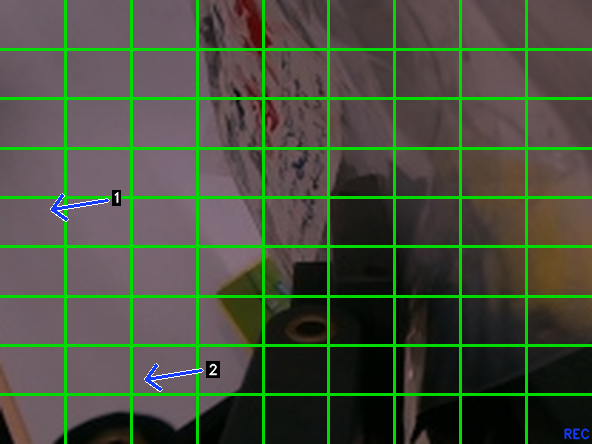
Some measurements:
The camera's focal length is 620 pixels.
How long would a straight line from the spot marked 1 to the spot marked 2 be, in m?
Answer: 0.140 m
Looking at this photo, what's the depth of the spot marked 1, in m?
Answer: 0.431 m
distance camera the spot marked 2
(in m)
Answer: 0.374 m
